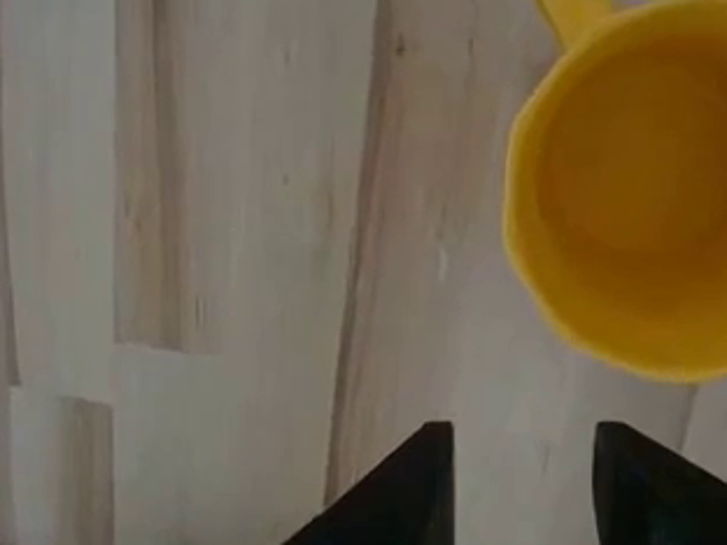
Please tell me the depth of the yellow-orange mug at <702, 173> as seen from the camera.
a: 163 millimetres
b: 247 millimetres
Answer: b
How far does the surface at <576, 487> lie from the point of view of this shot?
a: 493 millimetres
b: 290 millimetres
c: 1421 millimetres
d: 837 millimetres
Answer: b
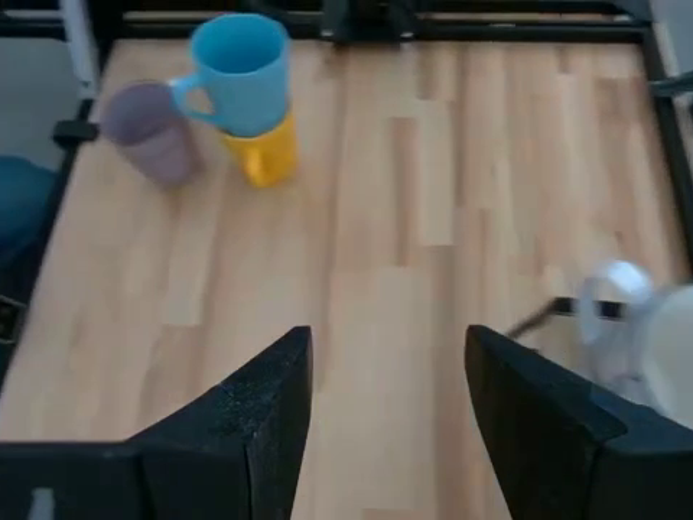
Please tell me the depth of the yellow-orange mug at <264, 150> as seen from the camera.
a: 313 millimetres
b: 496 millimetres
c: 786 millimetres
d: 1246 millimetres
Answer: b
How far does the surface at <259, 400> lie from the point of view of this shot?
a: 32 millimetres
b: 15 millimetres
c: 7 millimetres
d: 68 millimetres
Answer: d
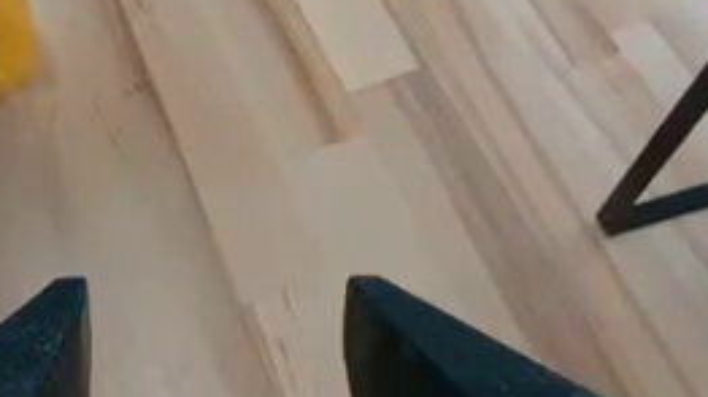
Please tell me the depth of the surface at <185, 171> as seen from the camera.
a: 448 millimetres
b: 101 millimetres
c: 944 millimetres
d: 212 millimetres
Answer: a
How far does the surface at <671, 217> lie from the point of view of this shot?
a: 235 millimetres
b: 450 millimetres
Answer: b
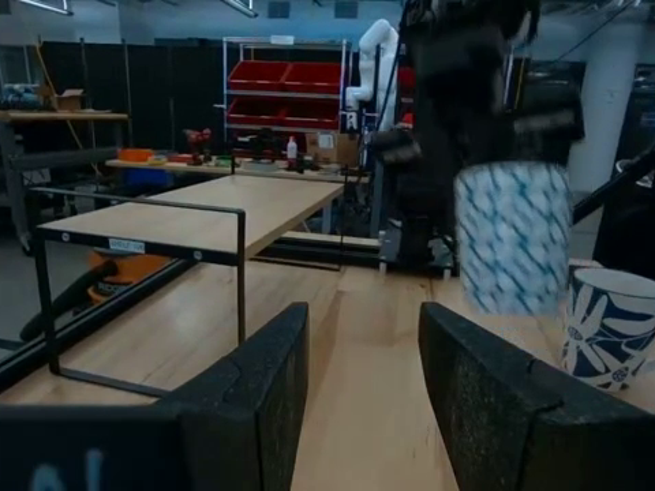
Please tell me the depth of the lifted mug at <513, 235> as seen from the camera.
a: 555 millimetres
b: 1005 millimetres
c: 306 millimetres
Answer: c
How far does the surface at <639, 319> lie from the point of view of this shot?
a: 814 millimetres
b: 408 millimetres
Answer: b
